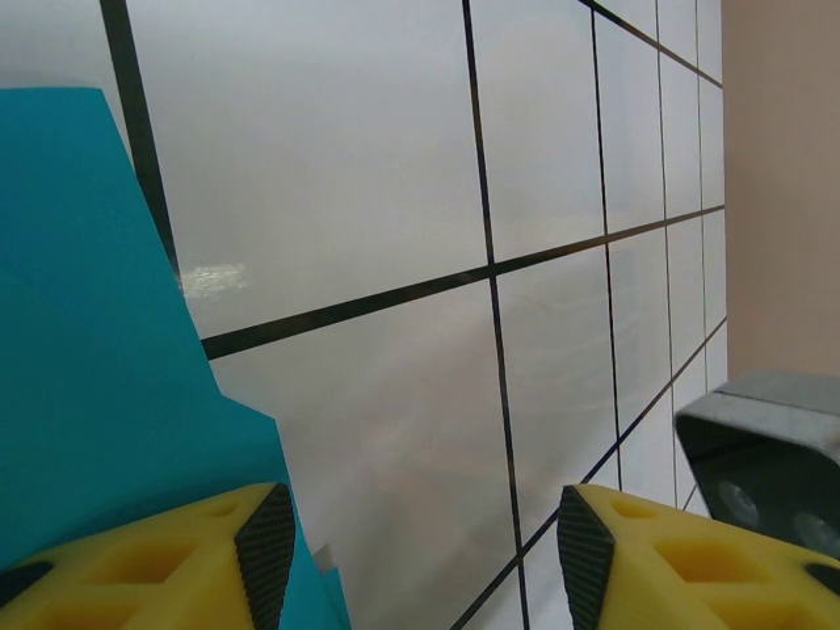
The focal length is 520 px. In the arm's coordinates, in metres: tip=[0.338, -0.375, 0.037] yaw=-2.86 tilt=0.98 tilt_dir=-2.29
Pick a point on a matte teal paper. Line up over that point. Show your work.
Matte teal paper: pixel (91, 328)
Where the gripper would land: (319, 476)
Gap right in the picture ≈ -0.045 m
Gap up in the picture ≈ 0.033 m
Picture right, in the arm's axes = (cos(yaw), sin(yaw)) = (cos(-2.86), sin(-2.86)) = (-0.961, -0.278)
Picture up, in the arm's axes = (-sin(yaw), cos(yaw)) = (0.278, -0.961)
Move = gap right × picture right + gap up × picture up = -0.045 × (-0.961, -0.278) + 0.033 × (0.278, -0.961) = (0.052, -0.019) m
Target = tip + move = (0.338, -0.375) + (0.052, -0.019) = (0.390, -0.394) m
Distance to move = √(0.052² + (-0.019)²) = 0.055 m
Lined up before moving (within 0.02 m)? 0.055 ≥ 0.02, so no
